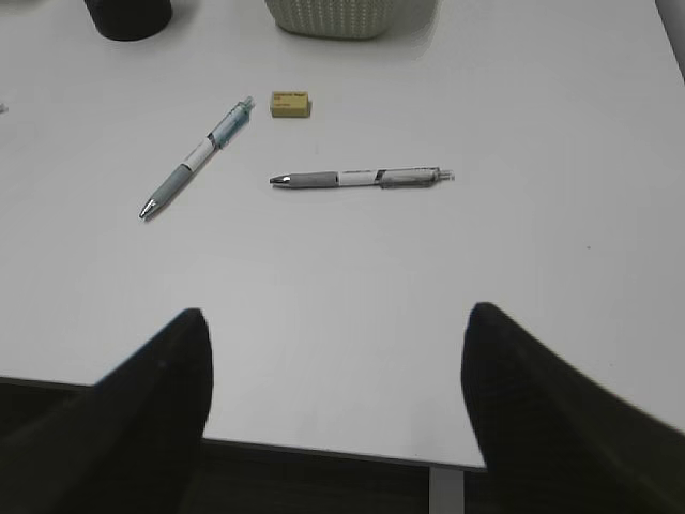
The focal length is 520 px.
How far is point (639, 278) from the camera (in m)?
0.372
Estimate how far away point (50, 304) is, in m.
0.367
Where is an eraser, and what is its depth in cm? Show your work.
Position in the image: (289, 104)
Edges: (271, 104), (308, 104)
Size in the image = 308 - 271 = 37 px
Real size ≈ 3.2 cm
Distance from the camera = focal length · real size / size in the image = 520 · 3.2 / 37 = 45.0 cm
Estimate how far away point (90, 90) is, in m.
0.482
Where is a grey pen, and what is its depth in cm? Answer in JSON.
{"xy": [237, 118], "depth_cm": 45.2}
